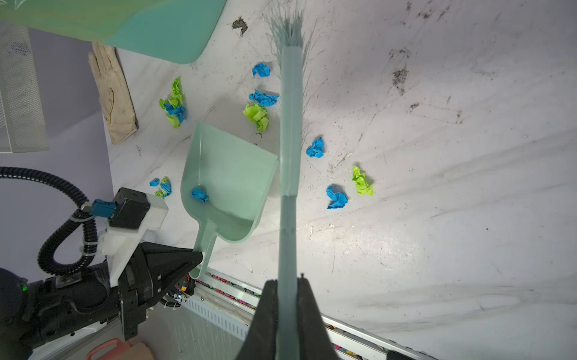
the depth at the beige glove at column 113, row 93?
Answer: 53.1 cm.
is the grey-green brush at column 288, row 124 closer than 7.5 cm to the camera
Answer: Nope.
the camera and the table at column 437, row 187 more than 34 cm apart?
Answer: Nope.
